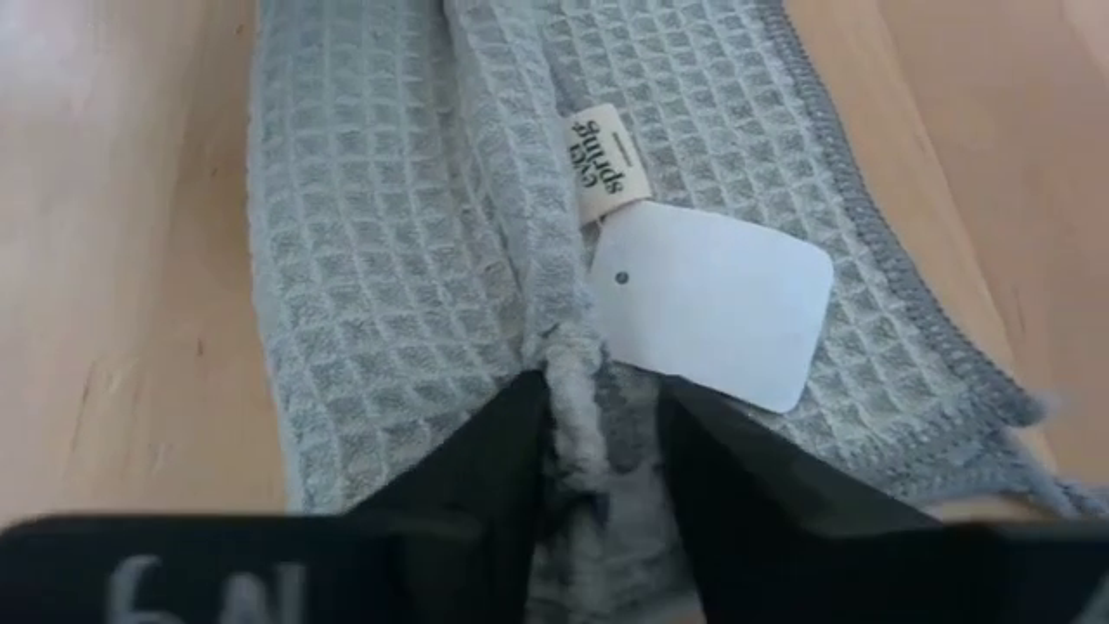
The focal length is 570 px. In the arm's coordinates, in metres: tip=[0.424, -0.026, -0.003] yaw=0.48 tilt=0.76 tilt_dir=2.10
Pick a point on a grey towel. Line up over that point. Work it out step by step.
Grey towel: at (416, 260)
Going straight down, the gripper lands at: (606, 409)
Offset right in the image ~ -0.041 m
Offset up in the image ~ 0.035 m
Image right, in the arm's axes = (cos(yaw), sin(yaw)) = (cos(0.48), sin(0.48)) = (0.887, 0.462)
Image up, in the arm's axes = (-sin(yaw), cos(yaw)) = (-0.462, 0.887)
Move = offset right * image right + offset up * image up = -0.041 * (0.887, 0.462) + 0.035 * (-0.462, 0.887) = (-0.053, 0.012) m
New position = tip + move = (0.424, -0.026) + (-0.053, 0.012) = (0.371, -0.014) m
Length of the move = sqrt((-0.053)**2 + 0.012**2) = 0.054 m
Already lined up (within 0.02 m)? 0.054 >= 0.02, so no
